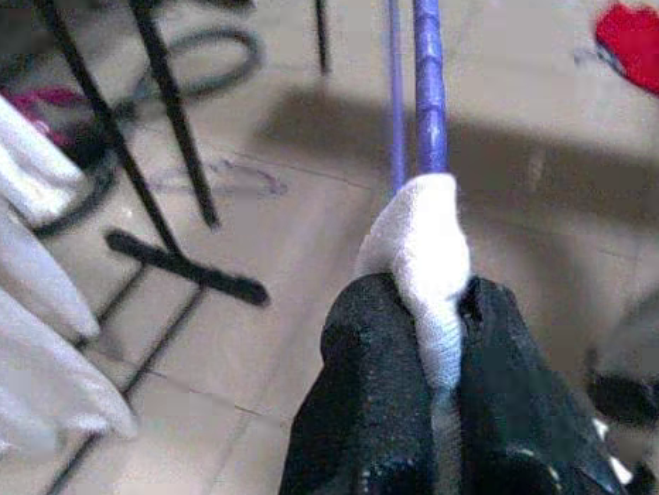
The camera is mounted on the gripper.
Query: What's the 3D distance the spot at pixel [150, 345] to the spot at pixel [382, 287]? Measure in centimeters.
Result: Approx. 105.7 cm
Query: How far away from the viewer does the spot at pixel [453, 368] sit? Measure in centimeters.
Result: Approx. 7.0 cm
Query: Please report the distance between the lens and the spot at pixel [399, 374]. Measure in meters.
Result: Approx. 0.067 m
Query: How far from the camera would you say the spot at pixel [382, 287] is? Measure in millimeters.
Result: Approx. 78 mm
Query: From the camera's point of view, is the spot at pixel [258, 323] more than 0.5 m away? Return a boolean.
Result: True
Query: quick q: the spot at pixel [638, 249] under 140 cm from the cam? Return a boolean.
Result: True
